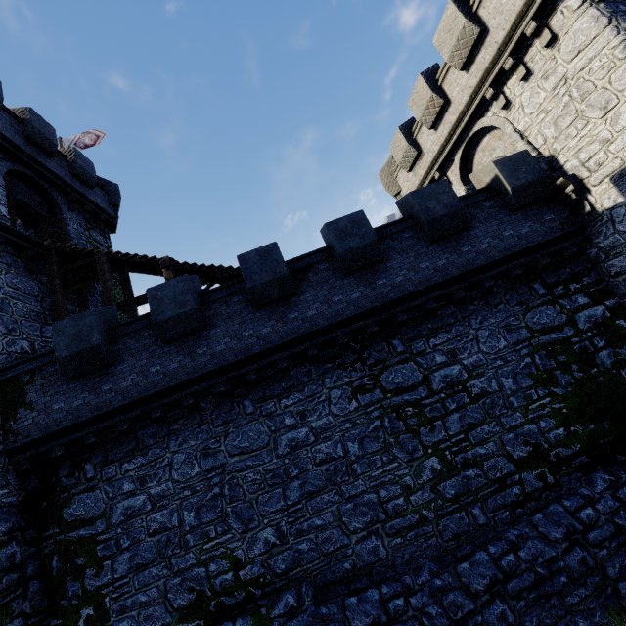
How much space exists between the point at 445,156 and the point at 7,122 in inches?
771

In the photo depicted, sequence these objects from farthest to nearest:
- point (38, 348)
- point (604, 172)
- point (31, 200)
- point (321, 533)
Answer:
point (31, 200) > point (38, 348) > point (604, 172) > point (321, 533)

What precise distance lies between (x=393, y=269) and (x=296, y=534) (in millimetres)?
8181

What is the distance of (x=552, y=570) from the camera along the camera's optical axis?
7.46m

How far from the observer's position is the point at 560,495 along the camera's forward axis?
27.6ft

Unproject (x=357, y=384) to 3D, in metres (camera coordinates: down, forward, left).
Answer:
(2.20, 9.59, -1.36)

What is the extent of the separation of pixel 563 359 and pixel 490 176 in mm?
6390

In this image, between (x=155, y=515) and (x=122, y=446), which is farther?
(x=122, y=446)

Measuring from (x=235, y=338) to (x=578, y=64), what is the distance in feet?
42.4

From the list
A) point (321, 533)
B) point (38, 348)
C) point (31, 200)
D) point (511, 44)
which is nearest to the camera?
point (321, 533)

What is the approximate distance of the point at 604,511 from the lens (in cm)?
785

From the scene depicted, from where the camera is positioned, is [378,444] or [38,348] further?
[38,348]

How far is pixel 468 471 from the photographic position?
345 inches

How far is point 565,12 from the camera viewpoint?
899 cm

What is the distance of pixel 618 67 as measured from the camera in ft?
27.3

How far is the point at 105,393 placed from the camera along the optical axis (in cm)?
940

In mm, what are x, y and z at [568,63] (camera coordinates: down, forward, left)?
(-7417, 9289, -7591)

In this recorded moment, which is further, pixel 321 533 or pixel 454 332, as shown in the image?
pixel 454 332

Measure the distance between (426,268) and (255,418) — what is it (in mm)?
7100

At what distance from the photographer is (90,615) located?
8.24 metres

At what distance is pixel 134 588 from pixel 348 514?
6.04 meters

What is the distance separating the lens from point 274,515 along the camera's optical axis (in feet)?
28.5

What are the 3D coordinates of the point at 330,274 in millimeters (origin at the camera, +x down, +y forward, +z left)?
(-1252, 10141, -555)
